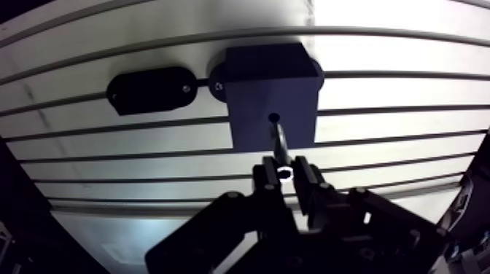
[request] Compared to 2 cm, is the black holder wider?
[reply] Yep.
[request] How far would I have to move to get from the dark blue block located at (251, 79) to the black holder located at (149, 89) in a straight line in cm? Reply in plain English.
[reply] From the dark blue block to the black holder it is 12.2 cm.
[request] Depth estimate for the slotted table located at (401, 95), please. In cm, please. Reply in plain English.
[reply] The camera depth at the slotted table is 28.9 cm.
